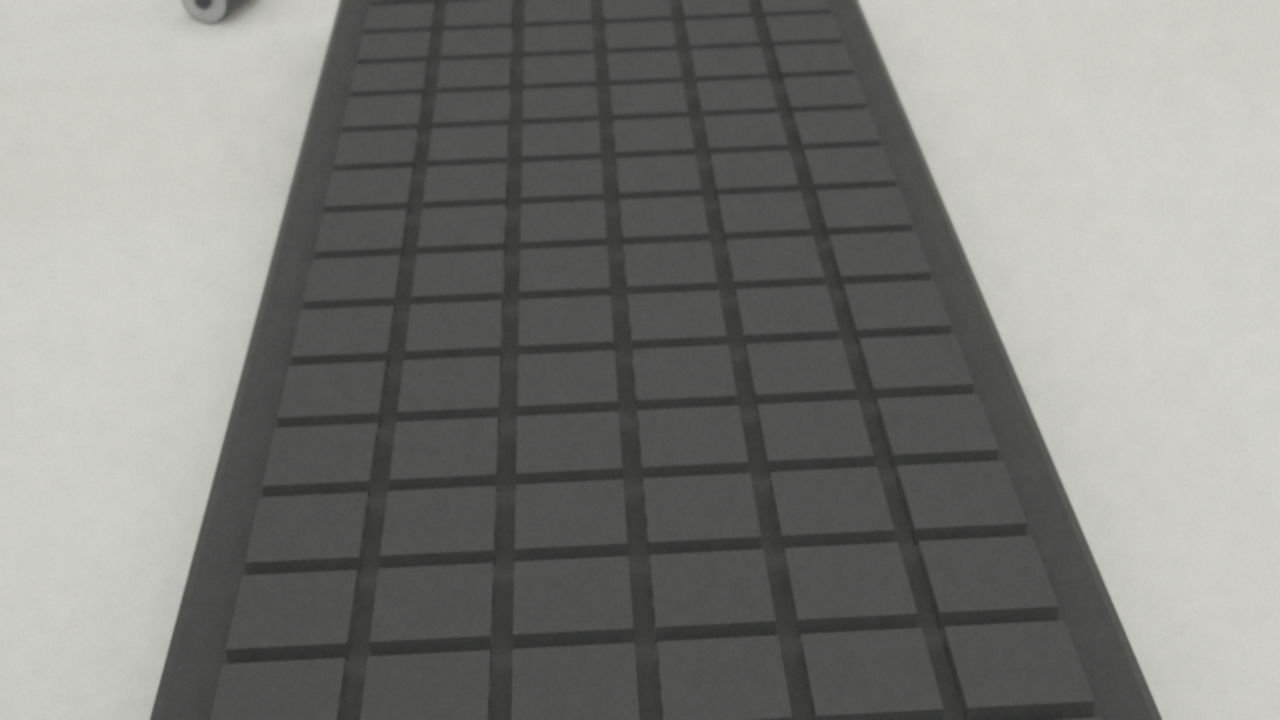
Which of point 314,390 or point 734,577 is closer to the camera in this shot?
point 734,577

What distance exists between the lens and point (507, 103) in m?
0.40

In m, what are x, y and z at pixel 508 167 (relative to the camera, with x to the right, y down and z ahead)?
(-0.027, -0.039, 0.382)

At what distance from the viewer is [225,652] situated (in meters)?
0.25

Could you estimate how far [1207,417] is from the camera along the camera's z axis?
32.0 centimetres

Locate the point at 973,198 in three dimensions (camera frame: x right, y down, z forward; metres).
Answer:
(0.070, -0.034, 0.395)

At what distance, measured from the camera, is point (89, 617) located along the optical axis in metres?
0.28

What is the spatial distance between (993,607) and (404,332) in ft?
0.40

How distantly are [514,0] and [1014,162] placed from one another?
135 mm

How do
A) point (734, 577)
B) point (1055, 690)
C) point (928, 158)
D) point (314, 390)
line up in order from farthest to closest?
1. point (928, 158)
2. point (314, 390)
3. point (734, 577)
4. point (1055, 690)

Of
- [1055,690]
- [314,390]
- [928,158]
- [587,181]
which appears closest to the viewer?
[1055,690]

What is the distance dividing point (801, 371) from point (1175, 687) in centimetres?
7.8

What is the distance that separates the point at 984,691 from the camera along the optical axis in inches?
9.31

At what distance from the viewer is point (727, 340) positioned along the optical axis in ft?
1.05

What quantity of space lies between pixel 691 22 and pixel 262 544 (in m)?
0.21

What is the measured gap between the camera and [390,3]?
460 millimetres

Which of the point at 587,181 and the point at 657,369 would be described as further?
the point at 587,181

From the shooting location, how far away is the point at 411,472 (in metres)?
0.28

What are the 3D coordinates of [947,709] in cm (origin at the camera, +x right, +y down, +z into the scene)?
(3.9, 4.4, 23.8)

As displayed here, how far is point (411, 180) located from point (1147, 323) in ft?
0.48

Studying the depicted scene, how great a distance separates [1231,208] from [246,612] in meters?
0.23

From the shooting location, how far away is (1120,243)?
0.38 meters
